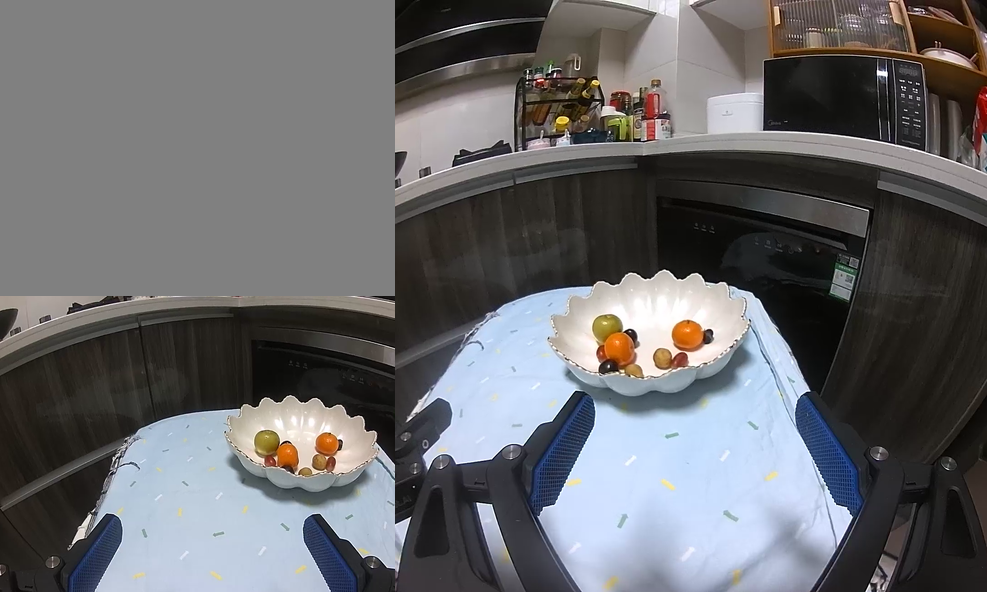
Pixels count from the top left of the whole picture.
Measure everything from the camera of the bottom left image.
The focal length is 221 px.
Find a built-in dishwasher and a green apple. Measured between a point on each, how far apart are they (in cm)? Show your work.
Built-in dishwasher: at (333, 381), depth ~ 55.3 cm
Green apple: at (266, 442), depth ~ 38.5 cm
Gap across the image ~ 32.6 cm
Depth gap = 55.3 - 38.5 = 16.8 cm
Distance = sqrt(gap across the image**2 + depth gap**2) = sqrt(32.6**2 + 16.8**2) = 36.7 cm
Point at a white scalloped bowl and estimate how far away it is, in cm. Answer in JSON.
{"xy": [308, 481], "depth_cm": 27.2}
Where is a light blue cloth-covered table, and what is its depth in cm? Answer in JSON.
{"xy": [215, 532], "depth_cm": 28.1}
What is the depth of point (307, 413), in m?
0.462
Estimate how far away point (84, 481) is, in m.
0.577
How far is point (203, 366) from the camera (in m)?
0.699
